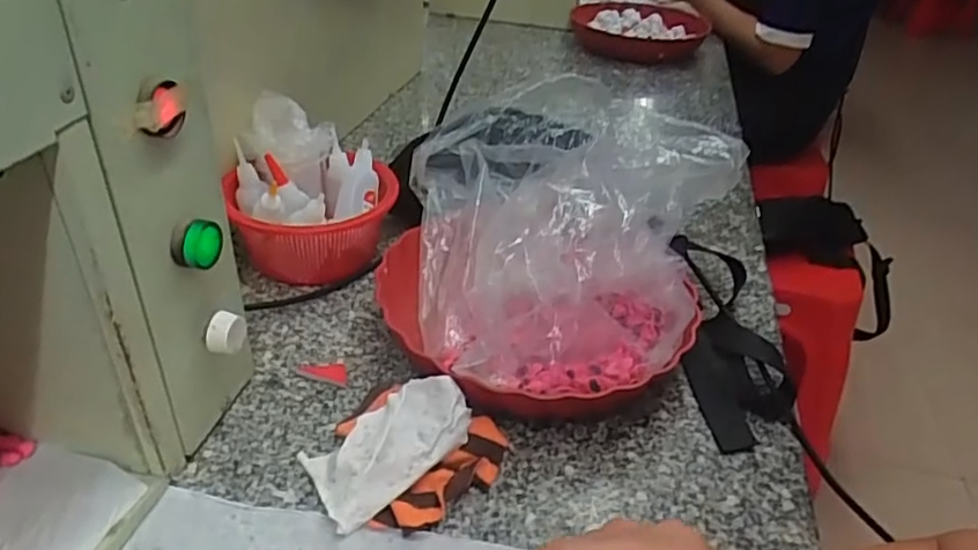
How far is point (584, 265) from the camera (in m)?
0.521
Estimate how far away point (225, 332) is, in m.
0.421
